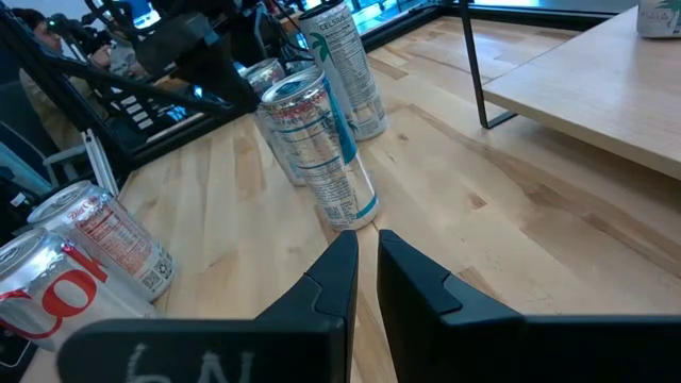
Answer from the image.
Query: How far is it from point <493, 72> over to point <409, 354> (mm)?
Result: 451 mm
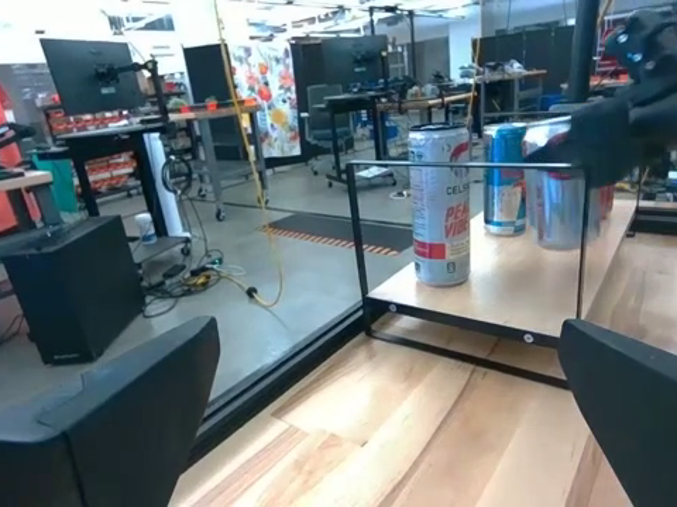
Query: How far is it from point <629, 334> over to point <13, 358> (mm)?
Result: 2569 mm
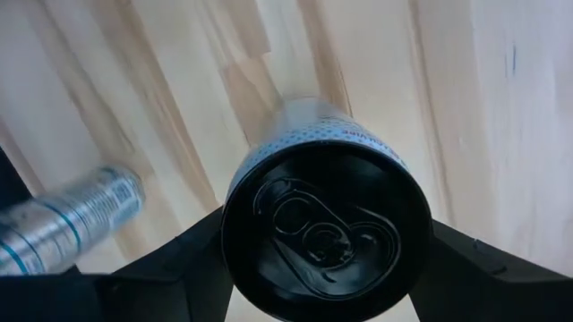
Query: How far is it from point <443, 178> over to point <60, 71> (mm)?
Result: 326 mm
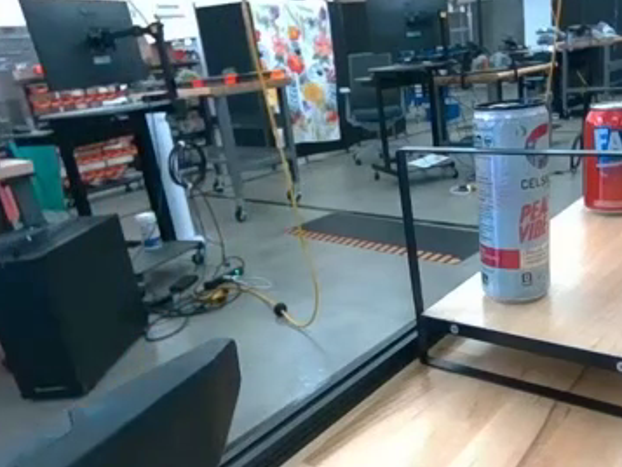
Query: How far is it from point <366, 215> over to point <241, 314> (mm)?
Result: 1651 mm
